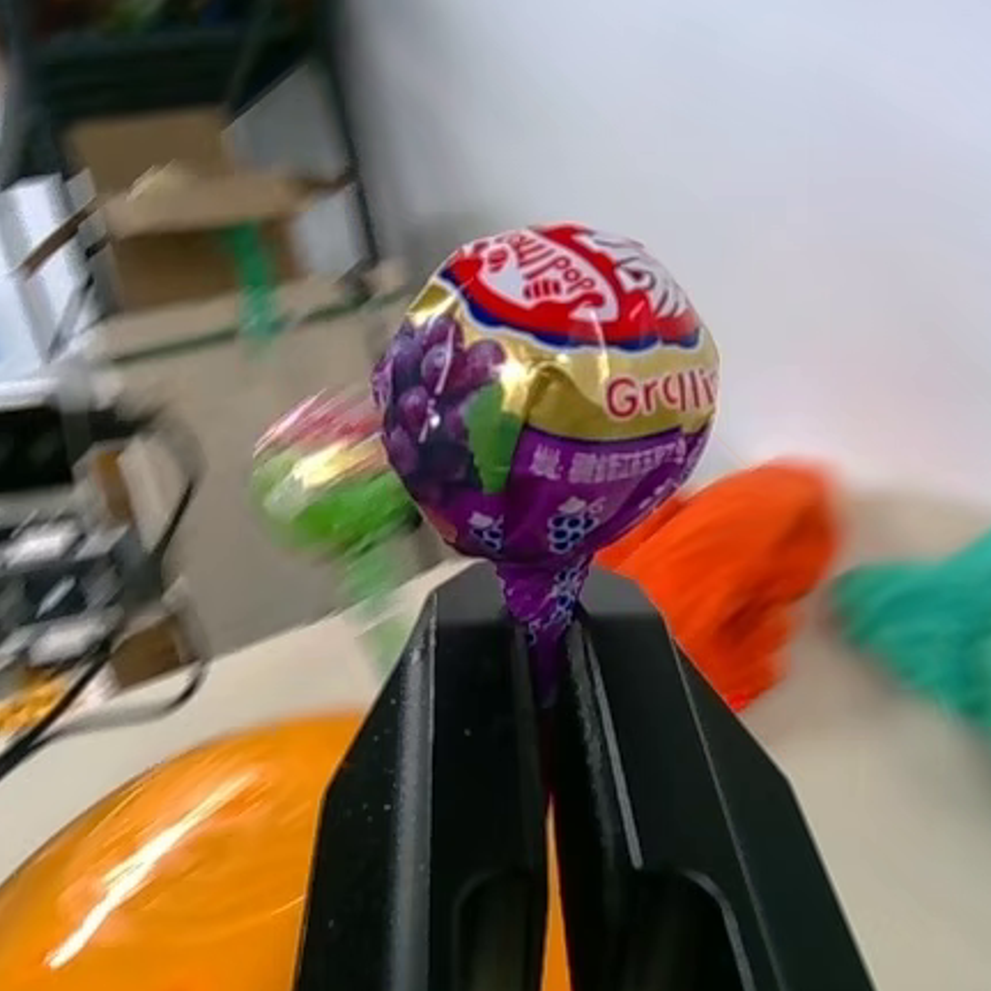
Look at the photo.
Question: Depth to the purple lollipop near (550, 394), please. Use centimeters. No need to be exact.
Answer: Approximately 7 cm.

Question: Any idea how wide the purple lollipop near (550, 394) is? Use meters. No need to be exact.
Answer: I'd say 0.03 m.

